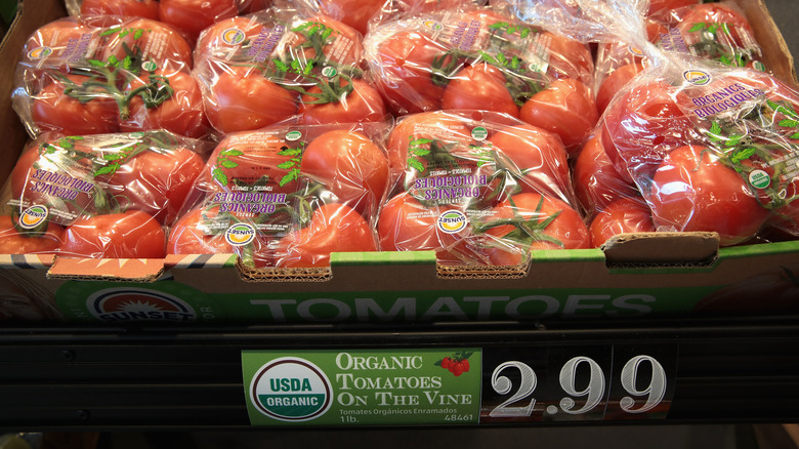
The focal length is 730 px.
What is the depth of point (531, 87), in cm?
56.2
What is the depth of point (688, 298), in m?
0.44
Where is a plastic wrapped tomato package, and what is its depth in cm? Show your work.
Location: (486, 69)
Opposite edges: (365, 44), (592, 93)
Apparent size = sqrt((592 - 365)^2 + (93 - 44)^2) = 232 px
Real size: about 18.3 cm
Distance = focal length * real size / apparent size = 730 * 18.3 / 232 = 57.6 cm
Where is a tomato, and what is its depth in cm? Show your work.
Location: (704, 197)
Opposite edges: (655, 172), (761, 226)
Apparent size = sqrt((761 - 655)^2 + (226 - 172)^2) = 119 px
Real size: about 7.2 cm
Distance = focal length * real size / apparent size = 730 * 7.2 / 119 = 44.2 cm
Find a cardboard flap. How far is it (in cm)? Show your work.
Location: (662, 248)
Opposite edges: (602, 250), (718, 247)
Apparent size = sqrt((718 - 602)^2 + (250 - 247)^2) = 116 px
Real size: about 6.5 cm
Distance = focal length * real size / apparent size = 730 * 6.5 / 116 = 40.9 cm
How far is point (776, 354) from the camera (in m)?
0.44
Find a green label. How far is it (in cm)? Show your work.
Location: (363, 388)
Opposite edges: (246, 388), (479, 385)
Apparent size = sqrt((479 - 246)^2 + (388 - 385)^2) = 233 px
Real size: about 14.0 cm
Distance = focal length * real size / apparent size = 730 * 14.0 / 233 = 43.9 cm
